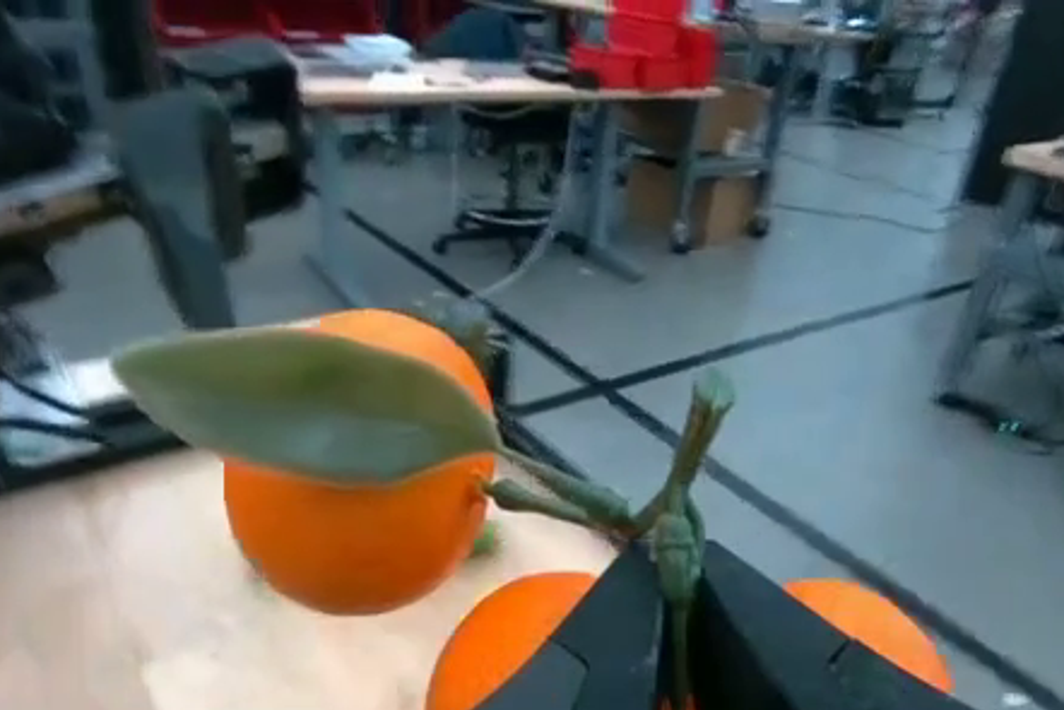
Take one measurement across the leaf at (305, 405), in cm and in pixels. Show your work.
Physical size: about 1.6 cm
Opposite edges: (291, 470), (322, 336)
Size in the image = sqrt((322 - 291)^2 + (470 - 336)^2) = 138 px
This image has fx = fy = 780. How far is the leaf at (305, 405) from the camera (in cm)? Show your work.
Distance = focal length * physical size / size in the image = 780 * 1.6 / 138 = 9.0 cm
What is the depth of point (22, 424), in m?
0.555
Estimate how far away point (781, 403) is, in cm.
252.3
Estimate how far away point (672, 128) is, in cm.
335.4
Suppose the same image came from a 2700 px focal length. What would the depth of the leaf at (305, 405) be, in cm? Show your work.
Distance = focal length * physical size / size in the image = 2700 * 1.6 / 138 = 31.3 cm
